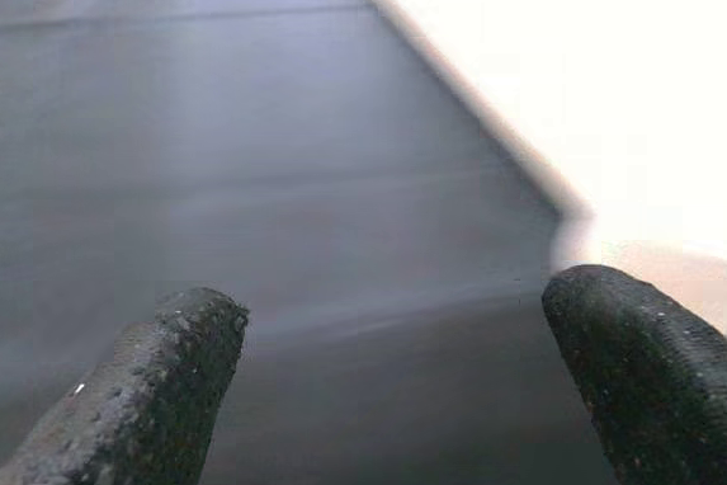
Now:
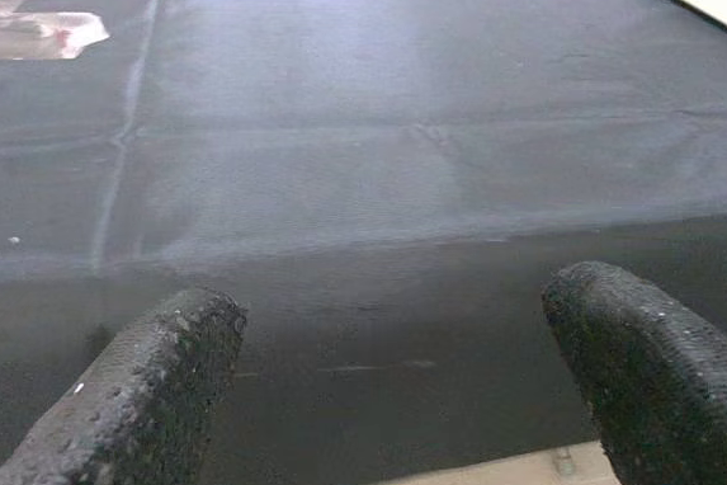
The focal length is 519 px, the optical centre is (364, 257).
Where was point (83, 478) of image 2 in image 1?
on the gripper
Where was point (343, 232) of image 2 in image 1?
hidden
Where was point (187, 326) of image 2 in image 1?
on the gripper
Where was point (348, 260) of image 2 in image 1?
hidden
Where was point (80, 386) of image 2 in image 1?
on the gripper
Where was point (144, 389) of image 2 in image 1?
on the gripper
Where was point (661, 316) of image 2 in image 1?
on the gripper
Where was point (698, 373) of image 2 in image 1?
on the gripper
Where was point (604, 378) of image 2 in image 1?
on the gripper
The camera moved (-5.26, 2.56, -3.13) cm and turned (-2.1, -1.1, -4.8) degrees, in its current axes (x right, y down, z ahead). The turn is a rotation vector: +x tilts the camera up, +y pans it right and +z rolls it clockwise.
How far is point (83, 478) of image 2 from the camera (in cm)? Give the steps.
Same point in image 1: it moves with the camera, so can't triangulate
Depth ≈ 5.4 cm
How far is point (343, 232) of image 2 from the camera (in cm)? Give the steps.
Same point in image 1: hidden, so can't triangulate
Depth ≈ 21.9 cm
